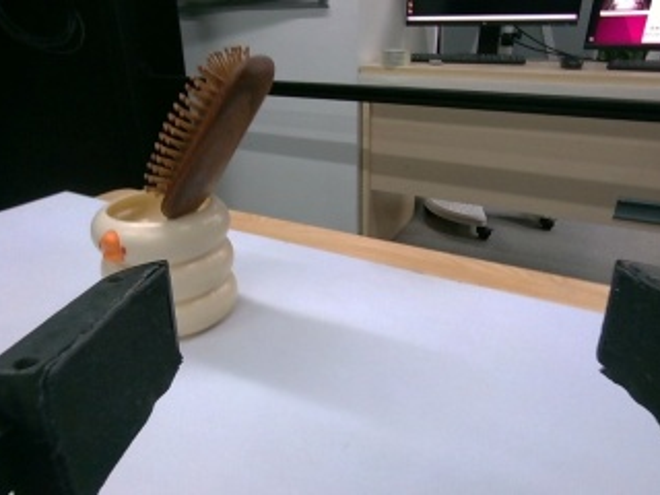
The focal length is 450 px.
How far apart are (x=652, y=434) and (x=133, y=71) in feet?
5.248

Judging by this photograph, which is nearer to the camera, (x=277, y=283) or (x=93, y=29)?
(x=277, y=283)

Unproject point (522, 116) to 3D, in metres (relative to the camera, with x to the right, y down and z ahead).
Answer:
(0.560, -0.379, 1.273)

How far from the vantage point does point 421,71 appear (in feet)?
4.352

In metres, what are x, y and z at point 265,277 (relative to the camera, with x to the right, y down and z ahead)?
(-0.065, 0.030, 0.452)

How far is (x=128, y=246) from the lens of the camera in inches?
12.61

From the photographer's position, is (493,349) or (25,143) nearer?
(493,349)

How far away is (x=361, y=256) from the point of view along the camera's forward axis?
0.527 metres

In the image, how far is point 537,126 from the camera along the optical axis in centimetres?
126.7

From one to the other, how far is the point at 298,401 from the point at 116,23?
147.8cm

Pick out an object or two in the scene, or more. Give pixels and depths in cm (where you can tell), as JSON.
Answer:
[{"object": "wooden desk", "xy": [574, 145], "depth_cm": 124.1}, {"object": "holder", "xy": [172, 256]}]

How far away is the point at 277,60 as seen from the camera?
1.518 m

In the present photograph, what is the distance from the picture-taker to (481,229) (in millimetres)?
1948

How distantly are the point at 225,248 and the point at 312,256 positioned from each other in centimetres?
13.9

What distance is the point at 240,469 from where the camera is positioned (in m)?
0.255

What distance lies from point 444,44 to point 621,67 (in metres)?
0.837

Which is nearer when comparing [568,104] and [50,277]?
[50,277]

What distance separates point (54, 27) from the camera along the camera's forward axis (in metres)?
1.375
